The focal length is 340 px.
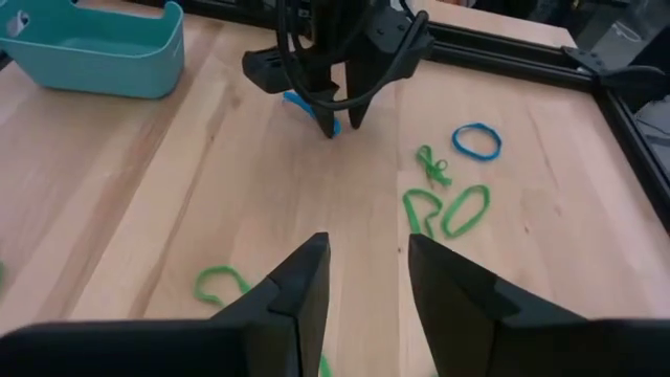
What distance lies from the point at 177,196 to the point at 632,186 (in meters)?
0.499

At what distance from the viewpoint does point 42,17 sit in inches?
13.53

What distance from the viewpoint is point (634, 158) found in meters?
0.416

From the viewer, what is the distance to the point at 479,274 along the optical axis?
7.8 cm

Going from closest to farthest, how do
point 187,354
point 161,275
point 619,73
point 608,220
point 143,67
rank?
point 187,354 < point 161,275 < point 143,67 < point 608,220 < point 619,73

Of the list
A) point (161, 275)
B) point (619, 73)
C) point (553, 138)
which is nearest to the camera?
point (161, 275)

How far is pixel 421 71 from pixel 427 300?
0.427m

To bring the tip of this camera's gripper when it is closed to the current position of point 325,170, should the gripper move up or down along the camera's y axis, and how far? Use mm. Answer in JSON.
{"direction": "up", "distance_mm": 39}

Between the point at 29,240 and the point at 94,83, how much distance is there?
161 millimetres

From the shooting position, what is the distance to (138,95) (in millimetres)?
345

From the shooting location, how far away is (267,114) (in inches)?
14.48

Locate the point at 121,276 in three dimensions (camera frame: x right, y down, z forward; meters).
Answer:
(-0.160, 0.064, 0.250)

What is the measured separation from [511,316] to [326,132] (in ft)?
1.005

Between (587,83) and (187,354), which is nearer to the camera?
(187,354)

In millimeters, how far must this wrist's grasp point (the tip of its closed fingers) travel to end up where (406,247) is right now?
203

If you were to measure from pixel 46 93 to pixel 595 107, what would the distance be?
2.216 ft

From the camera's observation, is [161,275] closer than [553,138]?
Yes

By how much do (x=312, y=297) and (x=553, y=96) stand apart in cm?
53.4

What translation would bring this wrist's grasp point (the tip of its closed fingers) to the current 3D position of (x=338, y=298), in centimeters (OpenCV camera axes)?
(-0.9, 6.7, 15.8)

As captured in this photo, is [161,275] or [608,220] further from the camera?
[608,220]

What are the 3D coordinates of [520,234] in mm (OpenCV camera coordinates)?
(181, 43, 332)

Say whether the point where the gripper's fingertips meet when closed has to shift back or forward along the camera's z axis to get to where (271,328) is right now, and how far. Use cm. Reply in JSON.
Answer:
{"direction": "back", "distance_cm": 5.8}

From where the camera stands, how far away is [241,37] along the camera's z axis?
1.442 ft

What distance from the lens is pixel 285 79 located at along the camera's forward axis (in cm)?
27.0

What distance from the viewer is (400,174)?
351 millimetres

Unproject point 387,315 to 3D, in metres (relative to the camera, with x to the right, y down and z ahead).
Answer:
(0.040, 0.098, 0.266)

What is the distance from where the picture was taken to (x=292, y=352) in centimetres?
6.4
